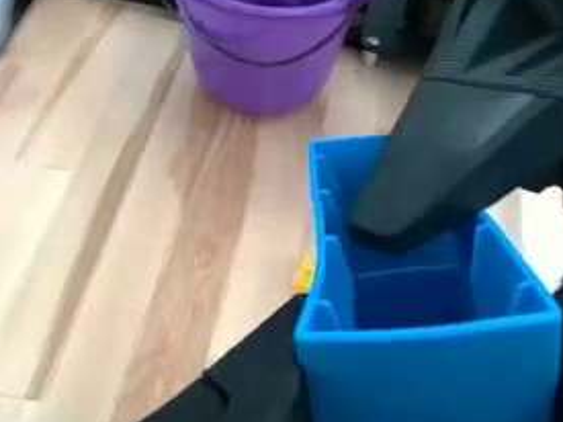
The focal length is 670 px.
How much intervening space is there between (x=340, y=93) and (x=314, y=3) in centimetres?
8.1

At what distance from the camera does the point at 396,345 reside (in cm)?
7.9

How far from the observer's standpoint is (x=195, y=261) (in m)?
0.48

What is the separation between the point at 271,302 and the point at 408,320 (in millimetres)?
351

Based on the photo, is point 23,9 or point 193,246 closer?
point 193,246

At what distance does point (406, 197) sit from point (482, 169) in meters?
0.01

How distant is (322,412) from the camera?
0.271 ft

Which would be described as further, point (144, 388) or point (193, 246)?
point (193, 246)

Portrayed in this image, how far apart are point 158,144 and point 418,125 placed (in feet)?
1.47

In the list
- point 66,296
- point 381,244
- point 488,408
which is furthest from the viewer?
point 66,296

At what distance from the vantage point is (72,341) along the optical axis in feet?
1.46

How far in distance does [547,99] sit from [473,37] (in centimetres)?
2.7

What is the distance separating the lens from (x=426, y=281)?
11.9 cm

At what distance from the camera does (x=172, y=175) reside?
52.7 centimetres

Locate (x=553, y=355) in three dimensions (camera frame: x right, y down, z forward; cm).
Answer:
(3.3, 1.8, 7.8)

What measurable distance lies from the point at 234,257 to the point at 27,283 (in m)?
0.14

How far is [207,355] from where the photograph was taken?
0.44m

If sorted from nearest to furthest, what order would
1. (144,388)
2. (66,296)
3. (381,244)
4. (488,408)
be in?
(488,408)
(381,244)
(144,388)
(66,296)

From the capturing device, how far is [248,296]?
1.544 ft

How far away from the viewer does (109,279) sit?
47.1cm

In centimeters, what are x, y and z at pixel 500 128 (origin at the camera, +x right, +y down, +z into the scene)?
(3.5, -1.3, 10.3)

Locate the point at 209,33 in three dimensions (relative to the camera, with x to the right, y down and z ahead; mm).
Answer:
(-49, -125, 482)

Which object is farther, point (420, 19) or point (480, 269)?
point (420, 19)
